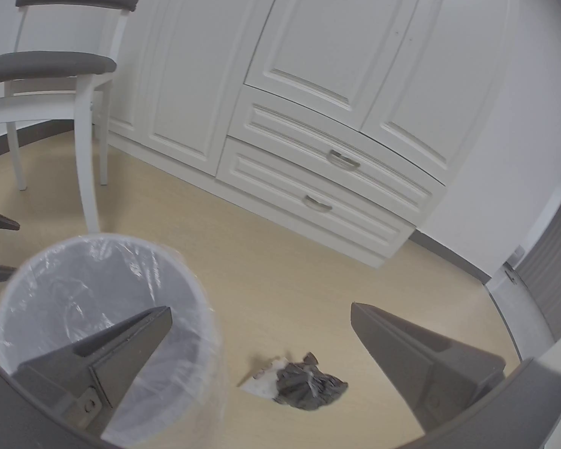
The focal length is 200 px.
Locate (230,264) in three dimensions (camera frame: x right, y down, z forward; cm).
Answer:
(-14.3, 11.8, 55.2)

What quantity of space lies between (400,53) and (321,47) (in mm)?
244

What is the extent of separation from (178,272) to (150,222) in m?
0.430

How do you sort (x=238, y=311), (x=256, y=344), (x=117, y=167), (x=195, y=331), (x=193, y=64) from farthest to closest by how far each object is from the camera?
(x=117, y=167) → (x=193, y=64) → (x=238, y=311) → (x=256, y=344) → (x=195, y=331)

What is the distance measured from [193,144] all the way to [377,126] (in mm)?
651

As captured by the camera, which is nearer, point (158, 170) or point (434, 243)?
point (158, 170)

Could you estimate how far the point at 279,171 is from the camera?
2.214 feet

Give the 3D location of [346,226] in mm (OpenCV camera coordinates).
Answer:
(254, 9, 744)

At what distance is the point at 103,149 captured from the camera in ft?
1.524

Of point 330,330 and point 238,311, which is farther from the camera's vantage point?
point 330,330

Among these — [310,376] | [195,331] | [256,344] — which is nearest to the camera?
[195,331]

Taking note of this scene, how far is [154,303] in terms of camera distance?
0.670ft

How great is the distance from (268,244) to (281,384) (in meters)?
0.467

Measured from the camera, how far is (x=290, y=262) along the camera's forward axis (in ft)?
2.186

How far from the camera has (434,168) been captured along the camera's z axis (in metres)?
0.566

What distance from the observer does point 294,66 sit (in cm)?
48.7

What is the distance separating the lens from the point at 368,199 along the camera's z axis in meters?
0.669

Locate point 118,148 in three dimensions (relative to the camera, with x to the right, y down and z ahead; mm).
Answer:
(-803, -374, 733)

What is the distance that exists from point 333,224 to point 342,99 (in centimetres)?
44.0

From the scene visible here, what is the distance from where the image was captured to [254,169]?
2.258 feet

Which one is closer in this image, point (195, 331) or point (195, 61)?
point (195, 331)

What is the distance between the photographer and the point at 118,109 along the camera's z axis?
2.018ft

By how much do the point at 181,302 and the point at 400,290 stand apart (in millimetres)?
911
